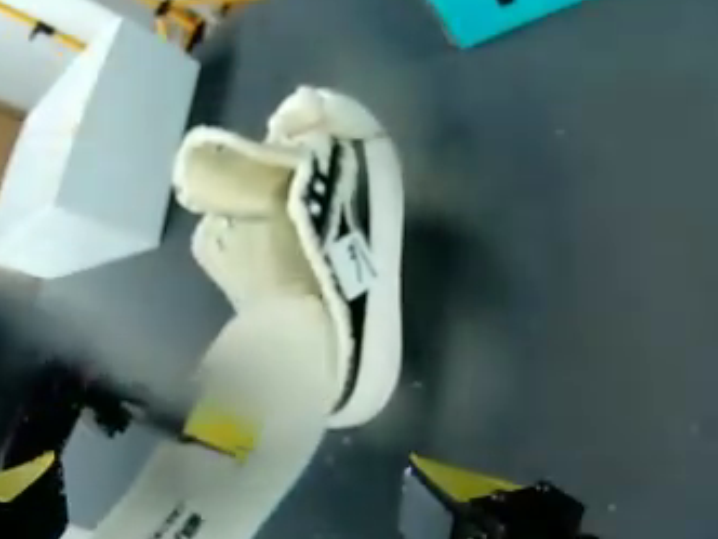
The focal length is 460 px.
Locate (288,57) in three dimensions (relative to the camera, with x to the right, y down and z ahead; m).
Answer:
(-0.066, -0.237, 0.470)

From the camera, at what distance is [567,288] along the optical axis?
0.25m

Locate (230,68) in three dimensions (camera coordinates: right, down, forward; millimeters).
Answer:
(-152, -264, 538)

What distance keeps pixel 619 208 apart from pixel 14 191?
73.0 cm

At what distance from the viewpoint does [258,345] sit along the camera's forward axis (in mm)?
266

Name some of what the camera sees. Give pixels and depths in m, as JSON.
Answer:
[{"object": "cream shoe", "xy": [312, 217], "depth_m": 0.252}]

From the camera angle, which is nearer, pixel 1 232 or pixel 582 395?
pixel 582 395

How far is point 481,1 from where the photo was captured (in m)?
0.29

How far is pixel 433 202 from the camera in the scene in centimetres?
31.8

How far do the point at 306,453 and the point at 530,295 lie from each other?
0.16m

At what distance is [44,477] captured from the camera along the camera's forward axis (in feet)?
0.26

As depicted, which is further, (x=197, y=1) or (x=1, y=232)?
(x=197, y=1)

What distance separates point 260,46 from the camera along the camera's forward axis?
20.12 inches

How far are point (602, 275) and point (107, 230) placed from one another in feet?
1.55

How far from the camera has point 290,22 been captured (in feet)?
1.62

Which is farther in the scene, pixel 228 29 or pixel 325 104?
pixel 228 29

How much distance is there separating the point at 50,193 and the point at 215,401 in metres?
0.33

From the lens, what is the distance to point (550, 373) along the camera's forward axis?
0.793 feet
